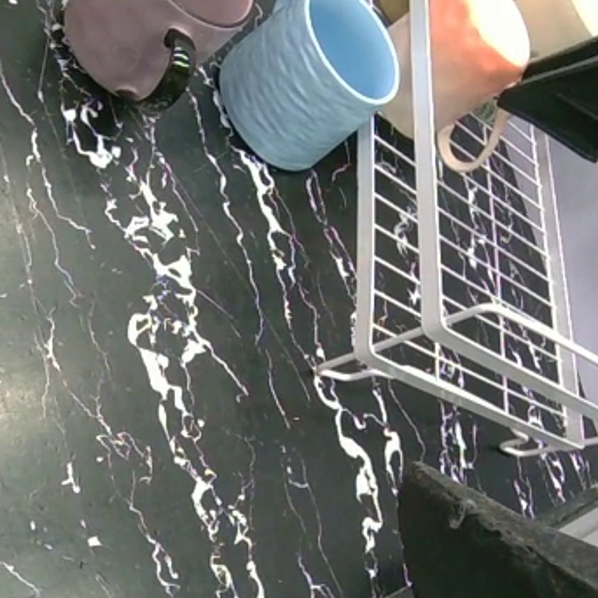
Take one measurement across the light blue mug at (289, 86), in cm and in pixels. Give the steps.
Actual size: about 12.7 cm
Endpoints: (239, 133), (373, 10)
Size in pixels = sqrt((373 - 239)^2 + (133 - 10)^2) = 182 px
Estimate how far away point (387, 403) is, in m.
0.518
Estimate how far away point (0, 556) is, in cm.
32.2
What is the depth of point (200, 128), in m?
0.468
